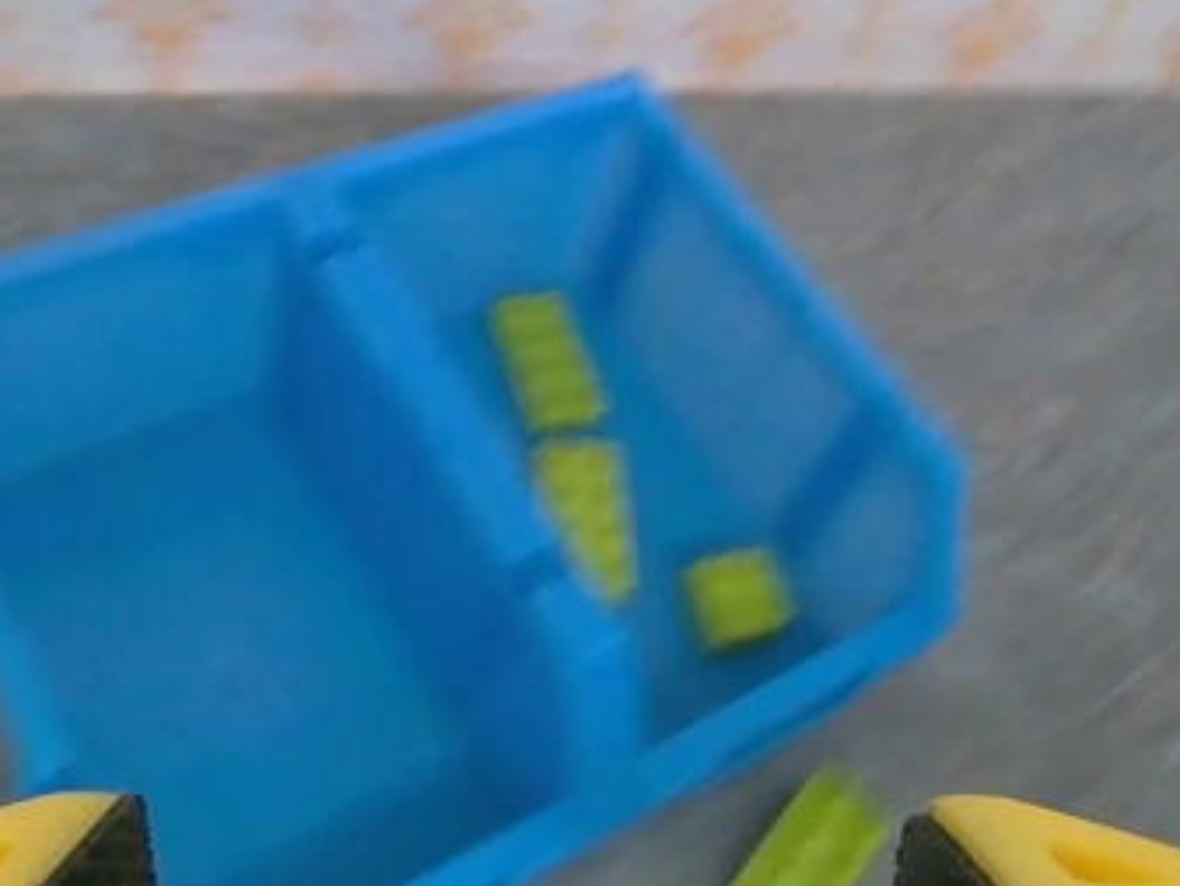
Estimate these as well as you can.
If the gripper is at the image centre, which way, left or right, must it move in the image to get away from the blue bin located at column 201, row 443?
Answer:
right
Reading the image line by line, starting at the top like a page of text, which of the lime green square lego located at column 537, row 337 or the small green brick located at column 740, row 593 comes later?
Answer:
the small green brick
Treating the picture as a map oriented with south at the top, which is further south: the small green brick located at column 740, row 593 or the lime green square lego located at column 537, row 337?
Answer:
the lime green square lego
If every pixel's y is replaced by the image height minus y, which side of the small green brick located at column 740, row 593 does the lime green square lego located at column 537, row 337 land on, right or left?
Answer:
left
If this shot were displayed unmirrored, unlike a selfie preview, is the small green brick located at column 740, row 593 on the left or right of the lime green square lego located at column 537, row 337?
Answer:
right
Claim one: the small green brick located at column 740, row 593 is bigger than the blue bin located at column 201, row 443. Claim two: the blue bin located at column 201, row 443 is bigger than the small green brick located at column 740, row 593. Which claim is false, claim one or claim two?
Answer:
claim one
